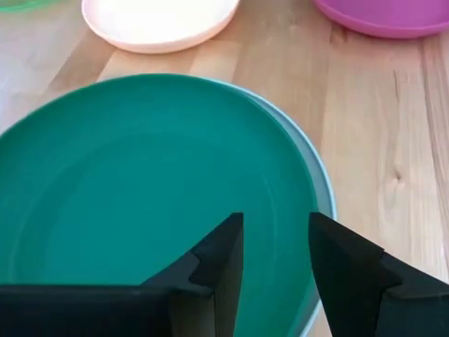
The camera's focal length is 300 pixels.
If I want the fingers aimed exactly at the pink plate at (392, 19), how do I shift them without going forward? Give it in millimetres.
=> right by 156, up by 102
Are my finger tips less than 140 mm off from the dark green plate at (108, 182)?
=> No.
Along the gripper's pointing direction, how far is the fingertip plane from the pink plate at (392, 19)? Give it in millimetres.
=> 289
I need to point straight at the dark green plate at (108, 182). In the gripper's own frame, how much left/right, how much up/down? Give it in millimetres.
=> left by 124, down by 37
